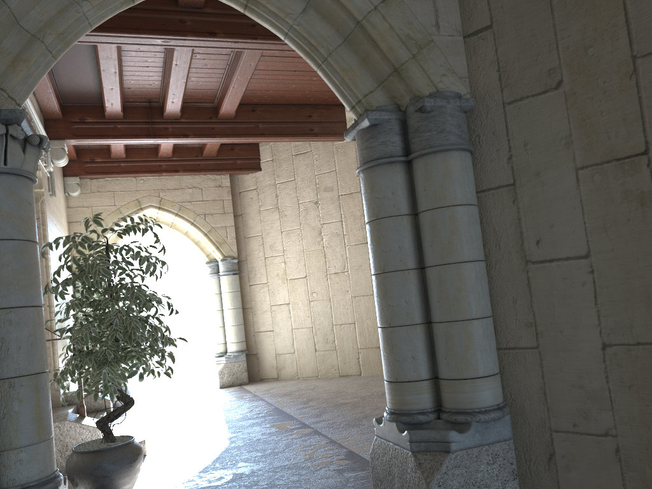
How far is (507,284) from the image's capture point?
2.37 meters

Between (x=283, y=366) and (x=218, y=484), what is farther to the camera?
(x=283, y=366)

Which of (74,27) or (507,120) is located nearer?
(74,27)

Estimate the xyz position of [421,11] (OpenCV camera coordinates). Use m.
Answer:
(0.40, -1.08, 2.35)

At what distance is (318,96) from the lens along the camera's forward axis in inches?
254

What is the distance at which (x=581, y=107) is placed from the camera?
7.07 ft

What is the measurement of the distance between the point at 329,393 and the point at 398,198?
4052mm

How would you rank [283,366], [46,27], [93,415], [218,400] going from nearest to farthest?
[46,27], [93,415], [218,400], [283,366]

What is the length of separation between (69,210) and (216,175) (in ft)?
6.40

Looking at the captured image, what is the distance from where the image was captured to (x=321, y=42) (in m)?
2.36

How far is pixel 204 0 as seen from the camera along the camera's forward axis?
3.93 metres

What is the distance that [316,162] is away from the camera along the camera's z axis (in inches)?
299

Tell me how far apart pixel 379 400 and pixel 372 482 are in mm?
2727

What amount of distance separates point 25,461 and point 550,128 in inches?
89.0

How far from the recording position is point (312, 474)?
322cm

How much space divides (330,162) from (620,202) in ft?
18.5

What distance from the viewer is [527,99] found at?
229cm

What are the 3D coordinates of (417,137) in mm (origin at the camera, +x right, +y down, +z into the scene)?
(381, -557, 2350)

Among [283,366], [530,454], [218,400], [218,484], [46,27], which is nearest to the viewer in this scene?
[46,27]

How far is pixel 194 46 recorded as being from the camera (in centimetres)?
413

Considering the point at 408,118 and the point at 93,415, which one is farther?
the point at 93,415

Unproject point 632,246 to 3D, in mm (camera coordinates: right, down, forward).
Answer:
(1114, -87, 2049)

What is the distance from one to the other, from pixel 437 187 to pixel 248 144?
236 inches
